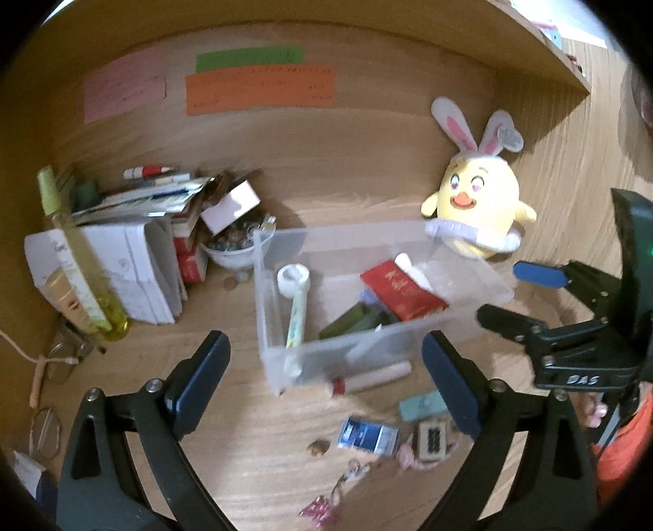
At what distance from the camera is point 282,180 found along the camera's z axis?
0.36 meters

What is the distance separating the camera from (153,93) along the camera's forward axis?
0.22 metres

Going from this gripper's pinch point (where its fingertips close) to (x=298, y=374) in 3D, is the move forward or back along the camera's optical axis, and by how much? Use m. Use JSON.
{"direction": "forward", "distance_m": 0.059}

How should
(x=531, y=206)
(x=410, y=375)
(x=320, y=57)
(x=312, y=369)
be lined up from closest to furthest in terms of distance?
(x=312, y=369)
(x=410, y=375)
(x=320, y=57)
(x=531, y=206)

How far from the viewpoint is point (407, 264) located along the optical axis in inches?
13.17

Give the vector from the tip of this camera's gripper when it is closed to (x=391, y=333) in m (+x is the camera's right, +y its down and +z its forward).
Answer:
(0.050, 0.017, 0.050)

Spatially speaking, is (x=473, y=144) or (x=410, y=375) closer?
(x=410, y=375)

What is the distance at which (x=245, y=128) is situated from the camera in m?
0.30

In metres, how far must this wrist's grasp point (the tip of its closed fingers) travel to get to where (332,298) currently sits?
0.18

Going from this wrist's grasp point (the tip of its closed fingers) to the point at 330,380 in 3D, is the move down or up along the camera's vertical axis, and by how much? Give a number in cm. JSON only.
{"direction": "down", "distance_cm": 7.4}

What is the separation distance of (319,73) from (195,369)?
36.1 centimetres

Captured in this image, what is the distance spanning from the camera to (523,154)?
30.5 centimetres

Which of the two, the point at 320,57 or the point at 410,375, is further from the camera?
the point at 320,57

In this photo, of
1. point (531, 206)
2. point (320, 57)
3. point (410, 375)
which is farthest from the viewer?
point (531, 206)

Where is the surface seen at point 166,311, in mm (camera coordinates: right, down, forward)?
(-181, 54, 240)

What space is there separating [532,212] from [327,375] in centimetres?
34.6

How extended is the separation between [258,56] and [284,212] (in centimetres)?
24.6

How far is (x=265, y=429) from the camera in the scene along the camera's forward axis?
176 millimetres

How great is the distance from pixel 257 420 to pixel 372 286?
209mm

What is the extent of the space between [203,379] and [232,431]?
142 millimetres

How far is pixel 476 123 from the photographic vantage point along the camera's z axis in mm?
360

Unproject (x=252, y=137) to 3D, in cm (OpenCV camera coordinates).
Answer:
(-10.3, -17.7, 30.7)

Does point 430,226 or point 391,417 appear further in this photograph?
point 430,226

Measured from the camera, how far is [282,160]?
341mm

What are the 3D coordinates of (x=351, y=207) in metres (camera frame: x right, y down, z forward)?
(0.043, -0.096, 0.419)

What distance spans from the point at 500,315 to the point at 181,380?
0.588 feet

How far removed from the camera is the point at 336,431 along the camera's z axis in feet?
0.59
